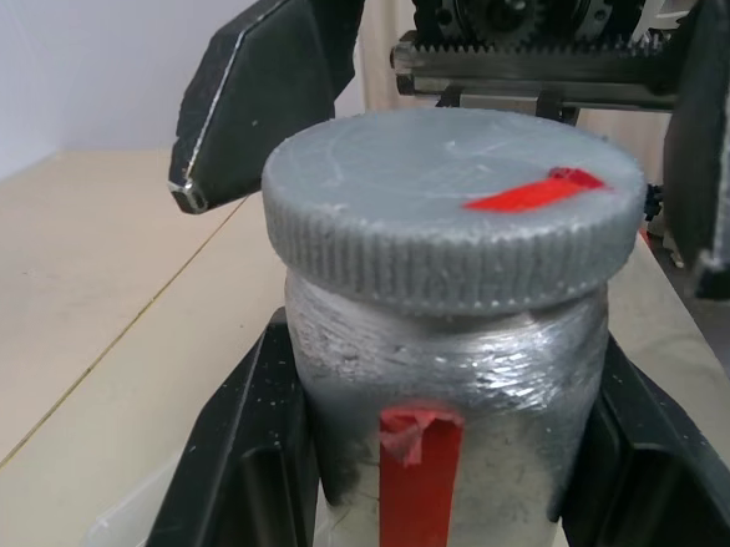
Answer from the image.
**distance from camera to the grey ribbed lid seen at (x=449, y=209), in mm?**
52 mm.

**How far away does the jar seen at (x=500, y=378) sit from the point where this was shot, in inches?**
2.1 in.

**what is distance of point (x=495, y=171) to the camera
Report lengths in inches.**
2.3 in.

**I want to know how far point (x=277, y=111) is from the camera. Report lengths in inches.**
3.3 in.

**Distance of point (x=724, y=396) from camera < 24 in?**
Yes.

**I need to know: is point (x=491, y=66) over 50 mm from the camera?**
Yes.

